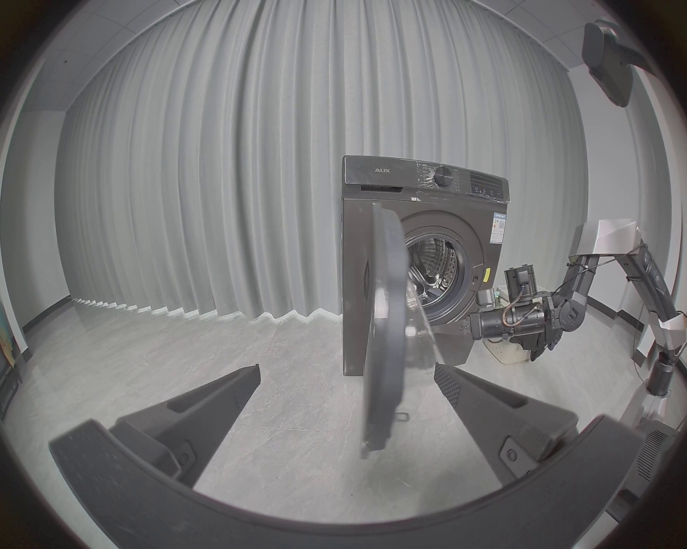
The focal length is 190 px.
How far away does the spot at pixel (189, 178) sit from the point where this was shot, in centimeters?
86.7 cm
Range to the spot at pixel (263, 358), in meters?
0.848 m
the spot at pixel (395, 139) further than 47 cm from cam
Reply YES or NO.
YES
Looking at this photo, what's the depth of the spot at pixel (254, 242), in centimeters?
105.4 cm
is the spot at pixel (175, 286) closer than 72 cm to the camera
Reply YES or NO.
NO
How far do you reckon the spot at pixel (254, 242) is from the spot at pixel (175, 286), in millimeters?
765 mm
